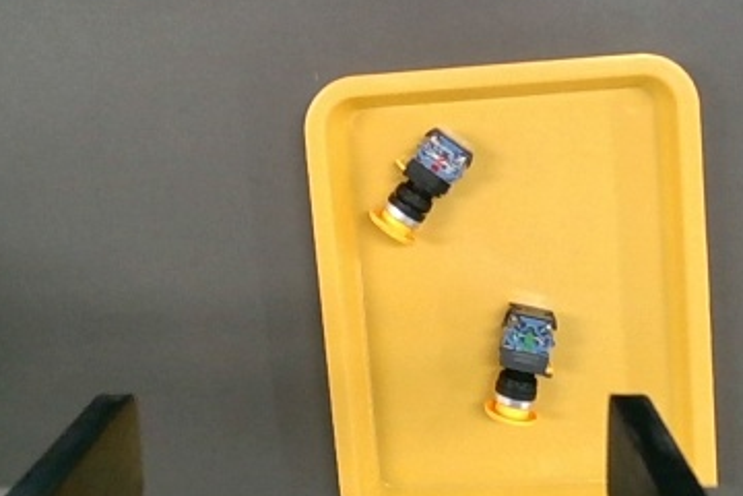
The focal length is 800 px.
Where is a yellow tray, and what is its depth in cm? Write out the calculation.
Pixel: (572, 215)
Endpoints: (325, 316), (706, 287)
Size in pixels = √((706 − 325)² + (316 − 287)²) = 382 px
Actual size ≈ 26.3 cm
Depth = focal length × actual size ÷ size in pixels = 800 × 26.3 ÷ 382 = 55.1 cm
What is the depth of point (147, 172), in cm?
59.5
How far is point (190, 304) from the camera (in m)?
0.60
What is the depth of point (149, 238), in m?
0.60
